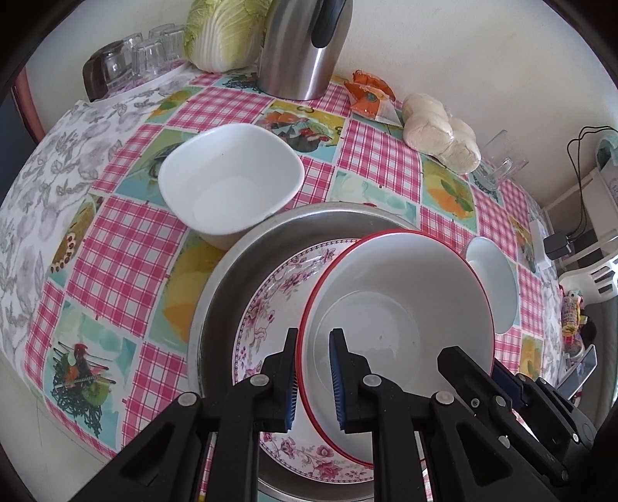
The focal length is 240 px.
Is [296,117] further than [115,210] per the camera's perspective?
Yes

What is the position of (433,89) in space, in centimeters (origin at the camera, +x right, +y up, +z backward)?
(27.0, 41.0, -36.0)

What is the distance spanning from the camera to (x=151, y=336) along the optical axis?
167mm

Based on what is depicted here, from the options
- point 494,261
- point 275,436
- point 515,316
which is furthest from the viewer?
point 494,261

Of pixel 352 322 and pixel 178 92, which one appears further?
pixel 178 92

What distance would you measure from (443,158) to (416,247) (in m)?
0.312

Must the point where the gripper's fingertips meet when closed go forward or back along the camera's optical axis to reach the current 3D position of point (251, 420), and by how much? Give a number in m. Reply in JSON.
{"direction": "back", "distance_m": 0.071}

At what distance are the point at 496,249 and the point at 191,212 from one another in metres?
0.355

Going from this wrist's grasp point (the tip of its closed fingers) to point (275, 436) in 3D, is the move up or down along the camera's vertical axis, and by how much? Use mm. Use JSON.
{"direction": "down", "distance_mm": 71}

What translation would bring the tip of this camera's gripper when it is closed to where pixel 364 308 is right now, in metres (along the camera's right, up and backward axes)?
(0.033, 0.011, -0.020)

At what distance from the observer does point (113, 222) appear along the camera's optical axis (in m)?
0.185

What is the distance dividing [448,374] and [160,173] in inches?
9.68

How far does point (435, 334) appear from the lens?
0.463 ft

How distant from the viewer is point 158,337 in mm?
169

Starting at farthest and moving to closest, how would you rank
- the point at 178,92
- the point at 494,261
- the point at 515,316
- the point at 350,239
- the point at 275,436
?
1. the point at 178,92
2. the point at 494,261
3. the point at 515,316
4. the point at 350,239
5. the point at 275,436

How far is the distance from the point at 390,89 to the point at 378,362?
18.16 inches

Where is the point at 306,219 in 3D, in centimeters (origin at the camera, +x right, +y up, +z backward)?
(-0.5, 3.8, -16.9)

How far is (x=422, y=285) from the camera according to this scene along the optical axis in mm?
140

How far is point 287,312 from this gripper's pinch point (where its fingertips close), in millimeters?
41

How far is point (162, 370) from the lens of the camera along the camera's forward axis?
16.1cm

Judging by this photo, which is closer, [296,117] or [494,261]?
[494,261]

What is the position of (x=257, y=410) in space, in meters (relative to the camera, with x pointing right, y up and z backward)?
(-0.019, -0.047, -0.069)

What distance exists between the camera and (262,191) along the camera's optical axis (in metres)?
0.231

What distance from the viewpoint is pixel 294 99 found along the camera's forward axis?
12.07 inches

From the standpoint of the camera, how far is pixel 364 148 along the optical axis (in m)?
0.294

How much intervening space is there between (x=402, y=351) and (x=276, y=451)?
10.6 centimetres

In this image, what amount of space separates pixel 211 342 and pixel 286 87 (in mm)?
367
